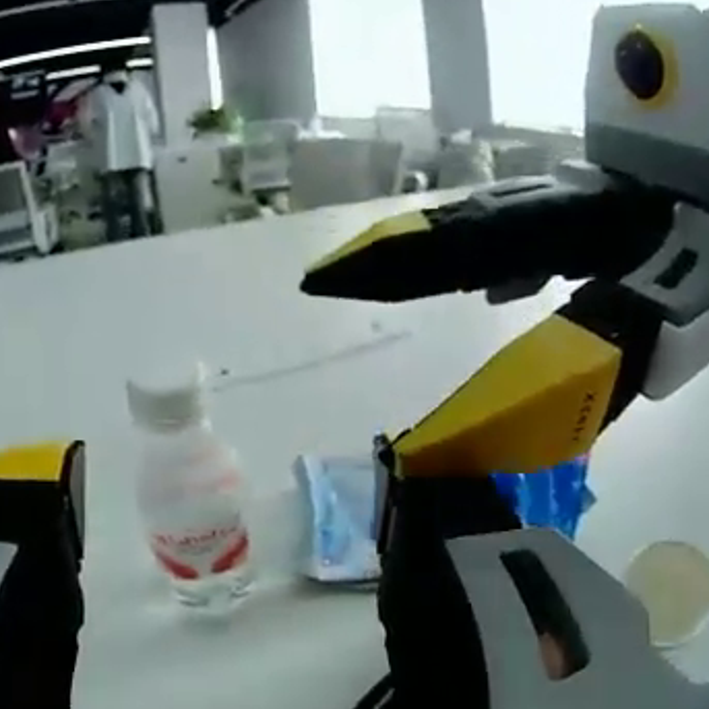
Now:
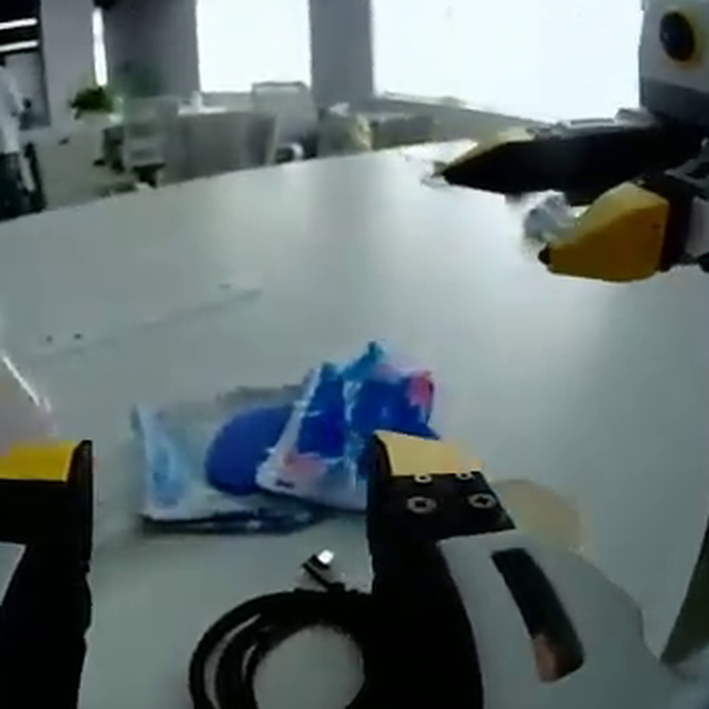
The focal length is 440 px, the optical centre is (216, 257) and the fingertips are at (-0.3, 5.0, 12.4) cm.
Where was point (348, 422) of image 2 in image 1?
[525, 491]
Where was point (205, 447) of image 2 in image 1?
[369, 501]
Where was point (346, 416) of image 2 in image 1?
[520, 477]
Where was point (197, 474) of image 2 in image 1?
[362, 531]
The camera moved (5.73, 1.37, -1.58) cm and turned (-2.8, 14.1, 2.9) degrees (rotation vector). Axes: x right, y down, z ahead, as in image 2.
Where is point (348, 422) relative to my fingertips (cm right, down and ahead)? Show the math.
In image 1: (525, 491)
Lens distortion: too large to triangulate
Estimated depth ~ 25.9 cm
Right of the camera ~ 8.4 cm
Down from the camera ~ 10.6 cm
Offset = (right, down, depth) - fingertips = (8.4, 10.6, 25.9) - (-0.3, 5.0, 12.4) = (8.7, 5.6, 13.5) cm
Would the fingertips close on that exact spot? no
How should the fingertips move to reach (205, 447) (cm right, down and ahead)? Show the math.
In image 1: (369, 501)
Lens distortion: too large to triangulate
Estimated depth ~ 30.6 cm
Right of the camera ~ -0.8 cm
Down from the camera ~ 14.2 cm
Offset = (right, down, depth) - fingertips = (-0.8, 14.2, 30.6) - (-0.3, 5.0, 12.4) = (-0.5, 9.2, 18.2) cm
Would the fingertips close on that exact spot? no
